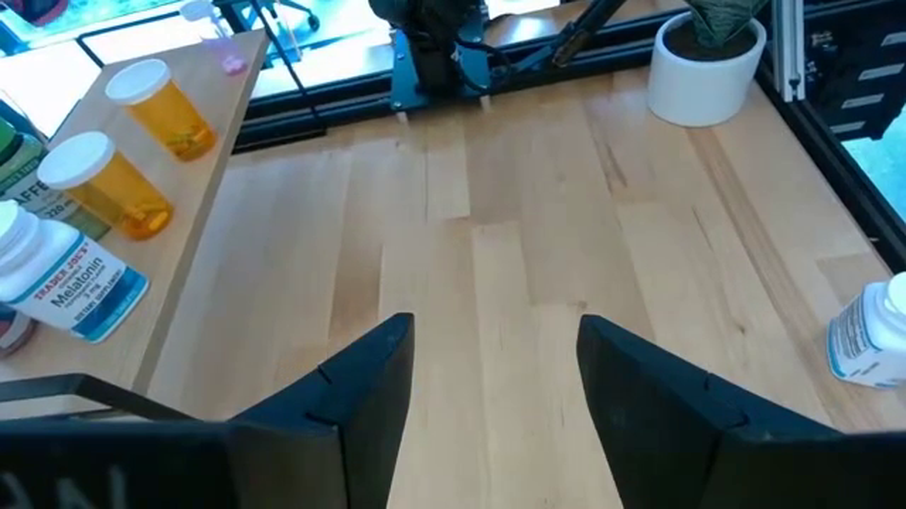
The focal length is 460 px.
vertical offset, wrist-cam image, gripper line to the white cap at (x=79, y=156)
0.7 inches up

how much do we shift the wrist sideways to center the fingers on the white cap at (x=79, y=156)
9.6 inches to the left

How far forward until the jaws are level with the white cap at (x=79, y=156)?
7.4 inches

